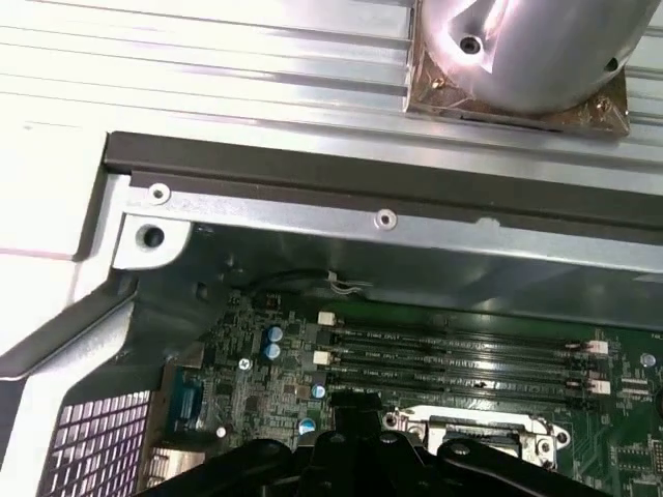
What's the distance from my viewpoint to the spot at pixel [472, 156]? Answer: about 28.9cm
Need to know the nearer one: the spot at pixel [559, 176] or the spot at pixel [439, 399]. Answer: the spot at pixel [439, 399]
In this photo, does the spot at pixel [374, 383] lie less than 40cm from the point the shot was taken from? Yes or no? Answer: yes
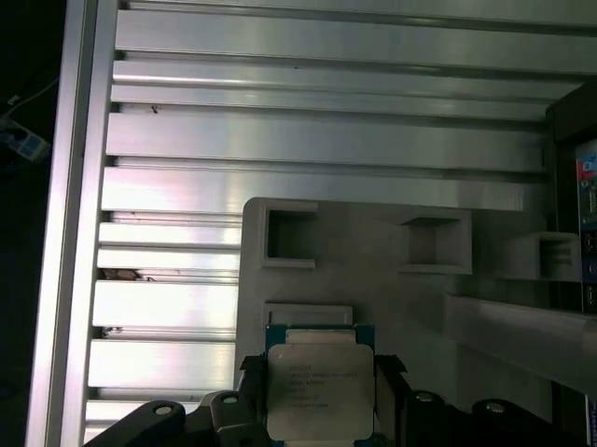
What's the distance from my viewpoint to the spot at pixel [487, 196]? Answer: about 26.7cm
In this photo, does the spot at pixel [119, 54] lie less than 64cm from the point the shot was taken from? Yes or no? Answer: yes
